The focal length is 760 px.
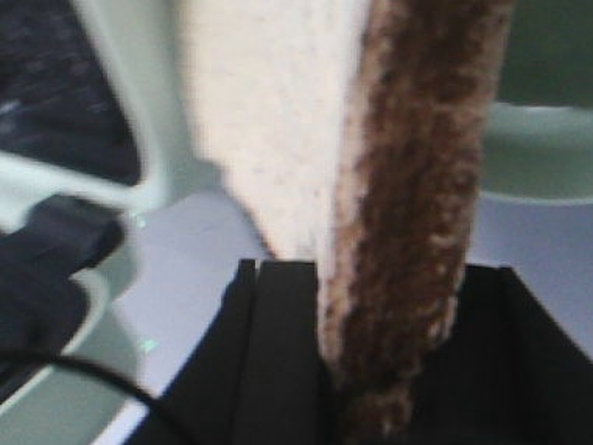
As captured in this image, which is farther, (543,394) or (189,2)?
(189,2)

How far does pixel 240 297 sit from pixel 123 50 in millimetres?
118

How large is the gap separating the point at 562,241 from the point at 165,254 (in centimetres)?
24.2

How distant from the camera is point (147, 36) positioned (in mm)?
205

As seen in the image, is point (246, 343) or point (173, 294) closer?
point (246, 343)

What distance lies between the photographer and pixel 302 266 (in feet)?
0.37

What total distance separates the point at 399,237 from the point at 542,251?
0.13m

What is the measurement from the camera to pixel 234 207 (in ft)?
1.04

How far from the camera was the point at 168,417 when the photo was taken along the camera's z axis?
0.08m

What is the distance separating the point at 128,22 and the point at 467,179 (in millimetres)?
146

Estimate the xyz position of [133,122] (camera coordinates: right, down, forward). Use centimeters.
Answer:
(-4.4, -2.7, 21.1)

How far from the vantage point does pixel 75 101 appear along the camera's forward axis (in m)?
0.24

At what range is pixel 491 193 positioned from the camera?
172 mm

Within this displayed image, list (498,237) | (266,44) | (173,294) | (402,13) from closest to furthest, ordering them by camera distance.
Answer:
(402,13)
(266,44)
(498,237)
(173,294)

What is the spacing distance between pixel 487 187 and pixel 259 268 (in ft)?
0.26

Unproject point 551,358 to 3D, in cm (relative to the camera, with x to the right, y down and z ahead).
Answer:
(2.8, 1.5, 8.4)

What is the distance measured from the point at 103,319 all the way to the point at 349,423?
0.474 feet

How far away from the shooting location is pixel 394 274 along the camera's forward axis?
0.08 meters

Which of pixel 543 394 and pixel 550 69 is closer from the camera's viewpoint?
pixel 543 394

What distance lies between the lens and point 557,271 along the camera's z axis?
0.20 metres

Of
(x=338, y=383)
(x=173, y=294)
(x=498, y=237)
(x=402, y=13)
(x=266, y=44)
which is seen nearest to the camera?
(x=402, y=13)

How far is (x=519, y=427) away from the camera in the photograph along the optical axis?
0.08 m

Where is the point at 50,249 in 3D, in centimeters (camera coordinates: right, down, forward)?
(-7.7, 0.8, 25.4)
